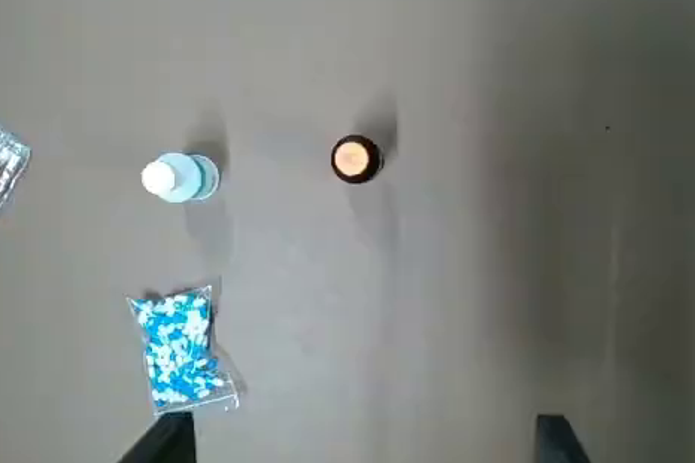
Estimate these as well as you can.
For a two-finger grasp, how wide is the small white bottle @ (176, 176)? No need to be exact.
4 cm.

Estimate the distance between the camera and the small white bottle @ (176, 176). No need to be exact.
51 cm.

